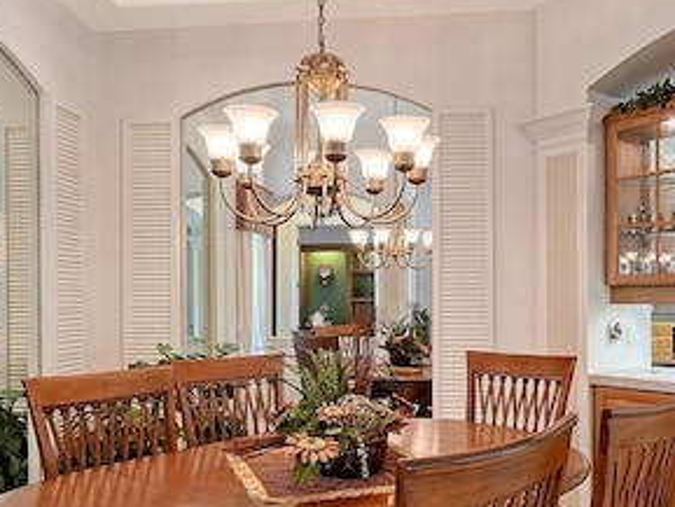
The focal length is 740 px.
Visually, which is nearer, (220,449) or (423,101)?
(220,449)

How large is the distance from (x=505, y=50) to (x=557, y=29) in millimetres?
294

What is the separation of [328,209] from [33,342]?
1954 mm

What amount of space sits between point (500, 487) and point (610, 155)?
2.90m

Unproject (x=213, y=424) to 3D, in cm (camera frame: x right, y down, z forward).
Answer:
(-48, 66, 282)

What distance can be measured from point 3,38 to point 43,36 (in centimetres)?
35

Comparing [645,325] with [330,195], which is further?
[645,325]

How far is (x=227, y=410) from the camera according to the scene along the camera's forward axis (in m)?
2.88

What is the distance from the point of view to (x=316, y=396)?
2.14 metres

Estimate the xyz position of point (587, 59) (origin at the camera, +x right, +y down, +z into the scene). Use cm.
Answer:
(128, -98, 379)

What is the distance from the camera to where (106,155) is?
4452mm

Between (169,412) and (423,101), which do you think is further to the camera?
(423,101)

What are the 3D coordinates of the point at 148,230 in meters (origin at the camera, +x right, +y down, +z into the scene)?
(-1.12, -0.13, 4.41)

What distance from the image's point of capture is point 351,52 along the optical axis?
426 cm

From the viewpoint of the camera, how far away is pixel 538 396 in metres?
2.97

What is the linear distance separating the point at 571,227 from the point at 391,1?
5.04ft

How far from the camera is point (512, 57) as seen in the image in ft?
13.4

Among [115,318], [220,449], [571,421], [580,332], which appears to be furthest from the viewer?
[115,318]

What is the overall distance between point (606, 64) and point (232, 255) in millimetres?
4732

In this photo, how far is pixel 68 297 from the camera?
406 cm

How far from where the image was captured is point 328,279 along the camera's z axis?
10160 millimetres

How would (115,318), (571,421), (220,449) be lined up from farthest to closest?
(115,318)
(220,449)
(571,421)

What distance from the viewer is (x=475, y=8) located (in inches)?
161
